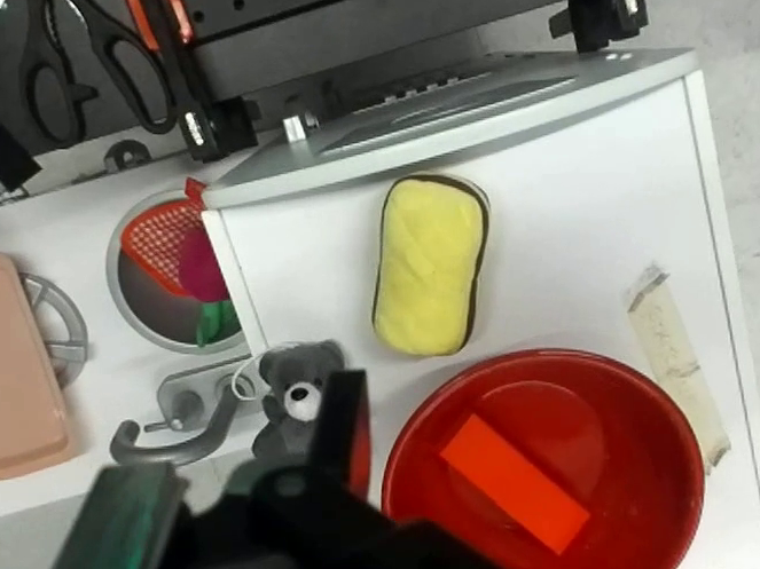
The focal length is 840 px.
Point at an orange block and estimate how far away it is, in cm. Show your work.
Location: (517, 481)
Edges: (497, 507), (533, 464)
Size in the image = sqrt((533 - 497)**2 + (507 - 464)**2) = 56 px
Real size ~ 3.0 cm
Depth = focal length * real size / size in the image = 840 * 3.0 / 56 = 45.0 cm
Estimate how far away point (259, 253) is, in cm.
42.5
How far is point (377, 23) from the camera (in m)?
0.518
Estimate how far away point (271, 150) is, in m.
0.548
